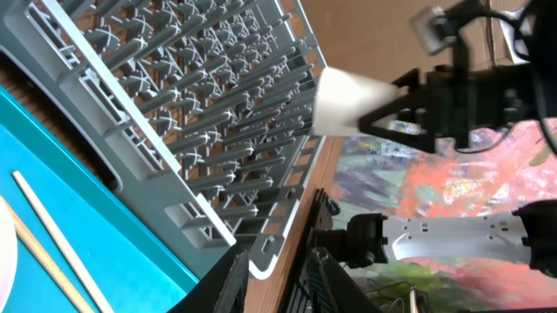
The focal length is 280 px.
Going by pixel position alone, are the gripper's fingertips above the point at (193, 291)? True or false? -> true
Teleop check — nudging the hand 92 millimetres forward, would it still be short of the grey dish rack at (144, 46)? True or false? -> true
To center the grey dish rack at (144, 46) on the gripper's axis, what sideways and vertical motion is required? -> left 119 millimetres and up 51 millimetres
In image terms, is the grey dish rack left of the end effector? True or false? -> true
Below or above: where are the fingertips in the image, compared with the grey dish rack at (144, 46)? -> below
